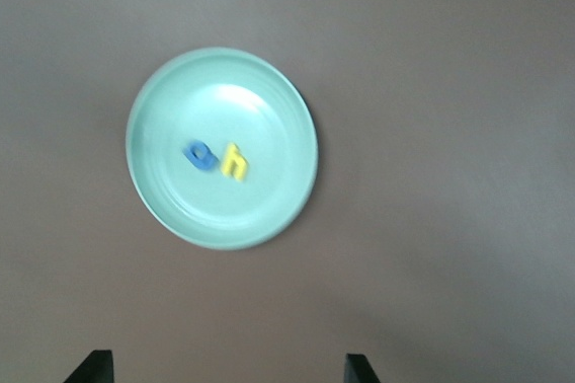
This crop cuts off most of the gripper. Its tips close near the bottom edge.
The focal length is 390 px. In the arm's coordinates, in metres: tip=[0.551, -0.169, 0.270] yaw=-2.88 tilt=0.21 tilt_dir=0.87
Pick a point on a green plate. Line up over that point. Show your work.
Green plate: at (281, 98)
Where the gripper would land: (289, 228)
Error right in the picture ~ -0.006 m
Error up in the picture ~ 0.136 m
Picture right, in the arm's axes = (cos(yaw), sin(yaw)) = (cos(-2.88), sin(-2.88)) = (-0.966, -0.259)
Picture up, in the arm's axes = (-sin(yaw), cos(yaw)) = (0.259, -0.966)
Move = error right * picture right + error up * picture up = -0.006 * (-0.966, -0.259) + 0.136 * (0.259, -0.966) = (0.041, -0.130) m
Target = tip + move = (0.551, -0.169) + (0.041, -0.130) = (0.592, -0.299) m
Distance to move = sqrt(0.041**2 + (-0.130)**2) = 0.136 m
Already lined up (within 0.02 m)? 0.136 >= 0.02, so no
